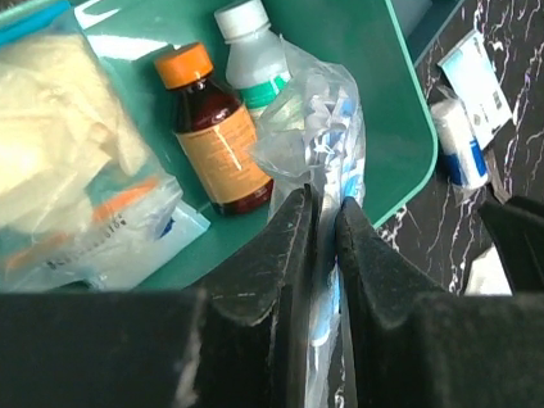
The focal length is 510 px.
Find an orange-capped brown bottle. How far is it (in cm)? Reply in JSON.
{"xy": [216, 131], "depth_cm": 27.7}
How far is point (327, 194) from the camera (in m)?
0.132
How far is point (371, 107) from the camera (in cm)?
28.7
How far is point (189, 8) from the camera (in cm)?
30.1
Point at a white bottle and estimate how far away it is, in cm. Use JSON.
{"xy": [258, 76], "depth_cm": 29.2}
